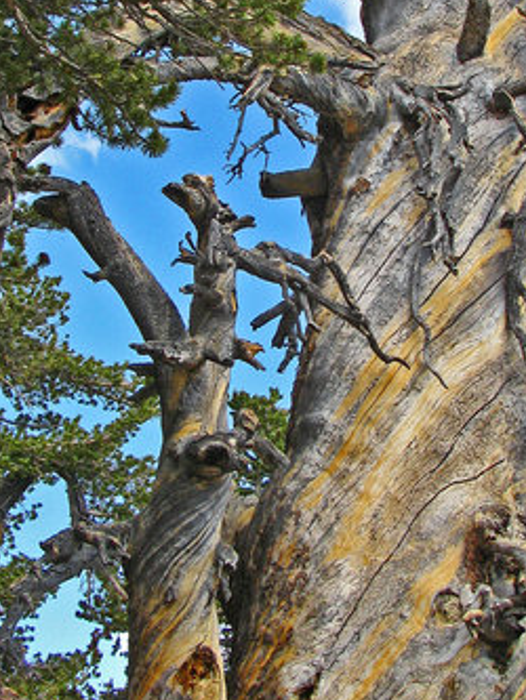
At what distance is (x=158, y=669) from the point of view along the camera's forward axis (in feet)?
14.0

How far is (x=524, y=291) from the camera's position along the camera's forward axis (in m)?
5.59

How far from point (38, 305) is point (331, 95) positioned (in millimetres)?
7354

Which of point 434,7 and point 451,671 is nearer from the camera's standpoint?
point 451,671

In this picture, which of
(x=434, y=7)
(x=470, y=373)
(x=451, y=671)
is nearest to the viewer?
(x=451, y=671)

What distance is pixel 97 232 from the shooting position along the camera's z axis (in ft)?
16.9

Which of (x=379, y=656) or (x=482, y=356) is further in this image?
(x=482, y=356)

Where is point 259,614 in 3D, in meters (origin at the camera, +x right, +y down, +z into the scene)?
(-0.01, 0.94, 4.87)

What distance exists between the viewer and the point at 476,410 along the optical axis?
5224mm

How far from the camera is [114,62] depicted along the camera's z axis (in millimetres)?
5073

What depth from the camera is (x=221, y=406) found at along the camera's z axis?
4681 mm

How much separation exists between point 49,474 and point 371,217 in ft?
24.5

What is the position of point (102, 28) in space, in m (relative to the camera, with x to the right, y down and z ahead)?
(-0.65, -1.30, 5.26)

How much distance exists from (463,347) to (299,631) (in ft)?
4.55

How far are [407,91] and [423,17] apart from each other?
0.78 metres

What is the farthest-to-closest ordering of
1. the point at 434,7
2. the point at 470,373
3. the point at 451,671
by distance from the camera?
the point at 434,7 → the point at 470,373 → the point at 451,671

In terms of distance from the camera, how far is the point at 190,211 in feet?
15.9

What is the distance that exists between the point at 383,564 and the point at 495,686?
59cm

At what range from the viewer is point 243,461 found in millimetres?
4573

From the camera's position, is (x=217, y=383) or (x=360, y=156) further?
(x=360, y=156)

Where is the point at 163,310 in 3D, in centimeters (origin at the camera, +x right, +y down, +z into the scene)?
(-38, -15, 500)

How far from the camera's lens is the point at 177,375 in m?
4.60

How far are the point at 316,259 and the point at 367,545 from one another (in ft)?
3.47
